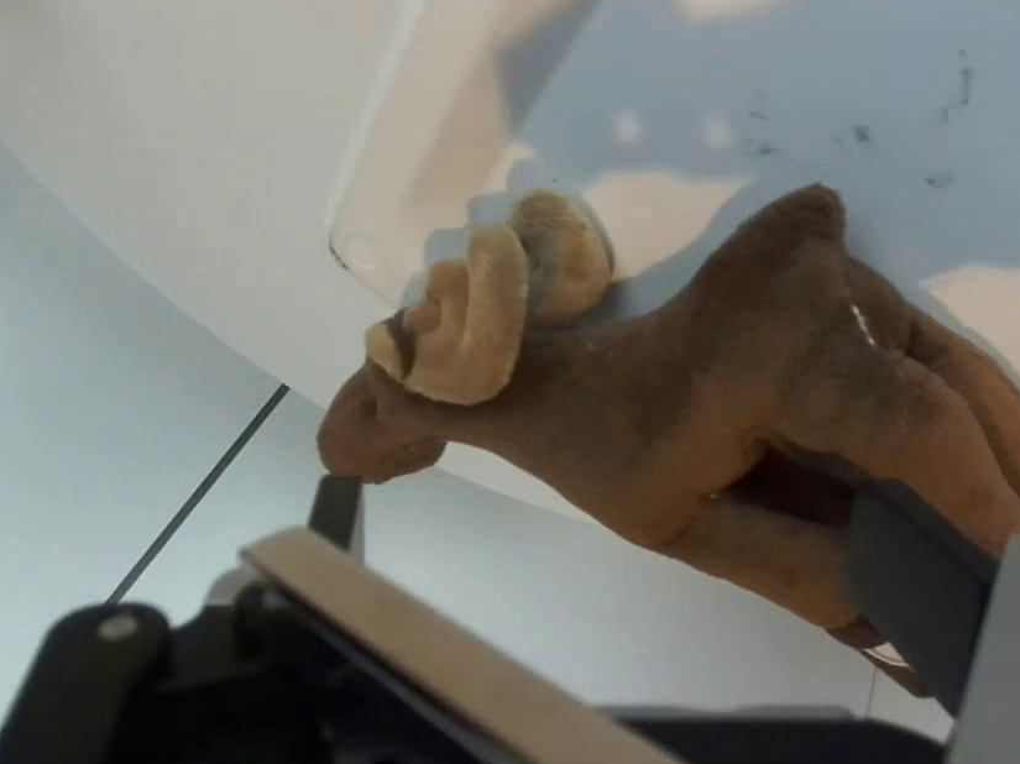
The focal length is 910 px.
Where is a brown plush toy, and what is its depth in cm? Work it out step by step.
Position in the image: (706, 414)
Edge pixels: (676, 559), (817, 185)
Size in pixels = sqrt((817 - 676)**2 + (559 - 185)**2) = 400 px
True size ~ 10.4 cm
Depth = focal length * true size / size in pixels = 910 * 10.4 / 400 = 23.7 cm
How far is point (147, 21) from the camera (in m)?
0.512
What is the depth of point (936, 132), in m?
0.200
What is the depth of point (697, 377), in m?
0.216
